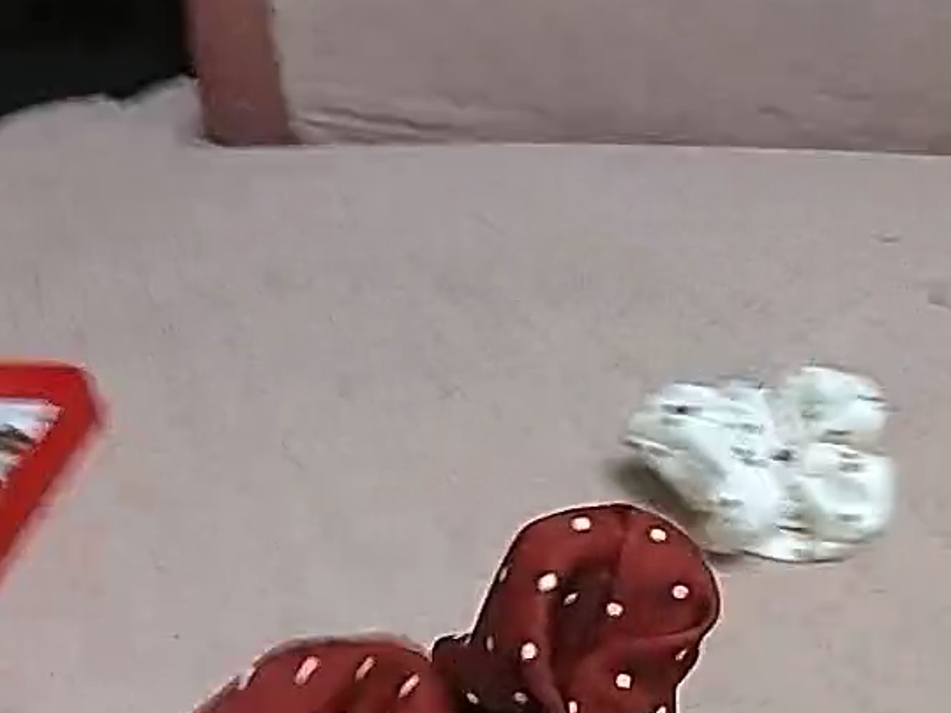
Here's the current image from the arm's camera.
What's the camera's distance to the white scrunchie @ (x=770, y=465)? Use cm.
Along the camera's viewing axis, the white scrunchie @ (x=770, y=465) is 33.7cm out.
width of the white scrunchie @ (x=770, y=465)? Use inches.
The breadth of the white scrunchie @ (x=770, y=465) is about 2.9in.
